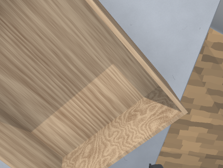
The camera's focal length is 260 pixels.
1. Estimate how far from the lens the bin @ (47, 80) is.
I'd estimate 31.0 centimetres.
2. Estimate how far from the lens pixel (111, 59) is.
I'd estimate 30.7 centimetres.
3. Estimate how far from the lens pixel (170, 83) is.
I'd estimate 33.1 centimetres.
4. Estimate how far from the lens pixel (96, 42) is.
I'd estimate 29.7 centimetres.
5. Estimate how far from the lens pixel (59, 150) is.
I'd estimate 35.6 centimetres.
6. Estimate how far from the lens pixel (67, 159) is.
I'd estimate 35.1 centimetres.
